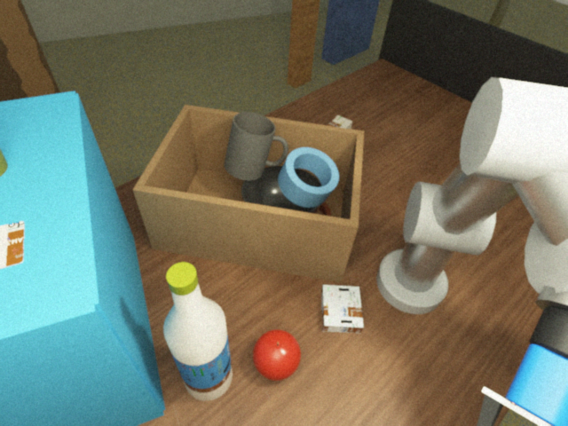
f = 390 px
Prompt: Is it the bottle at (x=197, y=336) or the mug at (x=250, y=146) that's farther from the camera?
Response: the mug

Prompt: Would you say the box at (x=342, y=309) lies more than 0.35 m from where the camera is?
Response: yep

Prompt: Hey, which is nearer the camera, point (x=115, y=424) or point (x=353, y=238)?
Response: point (x=115, y=424)

